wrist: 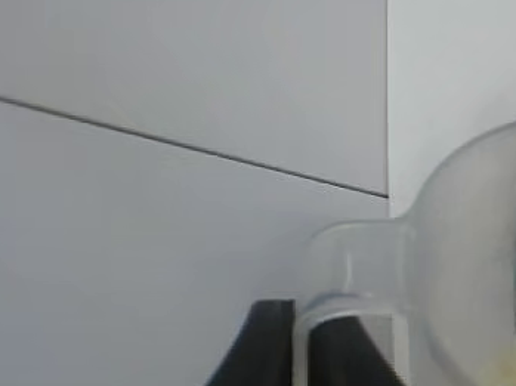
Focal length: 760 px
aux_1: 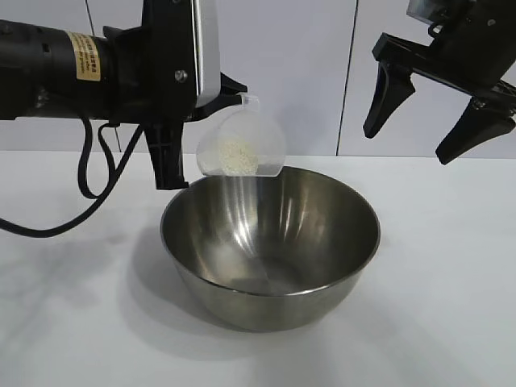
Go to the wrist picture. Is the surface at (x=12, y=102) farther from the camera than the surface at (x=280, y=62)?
No

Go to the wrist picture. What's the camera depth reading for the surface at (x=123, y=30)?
18.1 inches

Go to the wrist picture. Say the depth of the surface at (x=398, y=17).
22.4 inches

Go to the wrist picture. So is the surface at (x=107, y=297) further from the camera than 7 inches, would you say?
Yes

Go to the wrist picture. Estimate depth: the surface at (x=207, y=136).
18.4 inches

